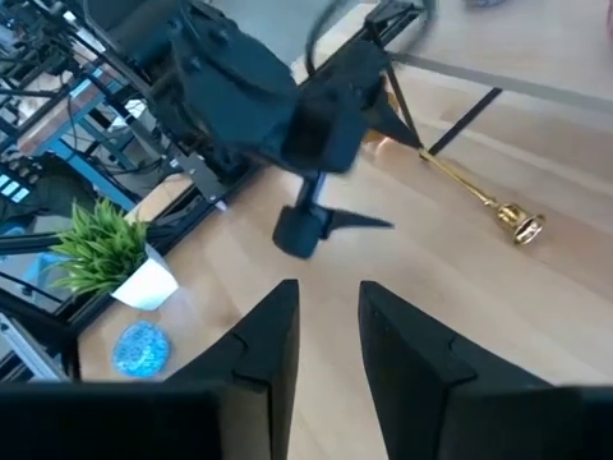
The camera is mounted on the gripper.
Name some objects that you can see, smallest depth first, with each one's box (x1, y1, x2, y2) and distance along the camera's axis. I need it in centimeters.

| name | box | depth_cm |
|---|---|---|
| blue round object | [112, 321, 170, 378] | 46.8 |
| green potted plant | [52, 201, 179, 310] | 47.9 |

